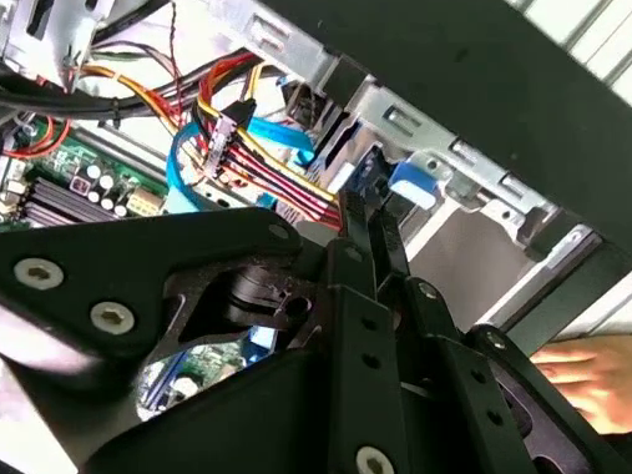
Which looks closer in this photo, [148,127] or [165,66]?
[165,66]

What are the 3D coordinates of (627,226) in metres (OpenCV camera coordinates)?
(0.108, -0.004, 0.167)

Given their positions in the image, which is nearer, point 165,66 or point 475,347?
point 475,347

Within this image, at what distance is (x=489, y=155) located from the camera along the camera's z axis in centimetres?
15.4

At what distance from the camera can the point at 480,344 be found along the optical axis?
0.115 meters

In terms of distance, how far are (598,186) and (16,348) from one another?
166mm

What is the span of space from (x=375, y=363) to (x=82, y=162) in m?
0.293

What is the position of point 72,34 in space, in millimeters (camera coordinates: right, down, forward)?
(-116, -97, 240)

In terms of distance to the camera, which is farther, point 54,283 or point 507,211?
point 507,211

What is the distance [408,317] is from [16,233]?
0.269 feet

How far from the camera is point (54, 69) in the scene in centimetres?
24.8

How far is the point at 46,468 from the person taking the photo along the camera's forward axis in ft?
0.221

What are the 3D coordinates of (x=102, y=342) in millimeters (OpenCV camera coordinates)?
(-29, 14, 66)

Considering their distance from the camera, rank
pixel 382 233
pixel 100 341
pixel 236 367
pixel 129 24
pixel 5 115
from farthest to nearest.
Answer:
pixel 236 367 > pixel 129 24 > pixel 5 115 > pixel 382 233 > pixel 100 341

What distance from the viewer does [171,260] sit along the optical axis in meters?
0.087

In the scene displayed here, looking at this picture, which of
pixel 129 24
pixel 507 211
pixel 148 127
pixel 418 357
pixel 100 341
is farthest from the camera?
pixel 148 127

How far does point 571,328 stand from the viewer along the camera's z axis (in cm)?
42.3

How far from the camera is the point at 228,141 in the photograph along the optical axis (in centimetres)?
15.1

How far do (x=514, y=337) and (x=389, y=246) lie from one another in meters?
0.084

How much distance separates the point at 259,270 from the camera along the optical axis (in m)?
0.108

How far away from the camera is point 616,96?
0.145 metres

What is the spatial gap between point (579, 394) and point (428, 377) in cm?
38.2
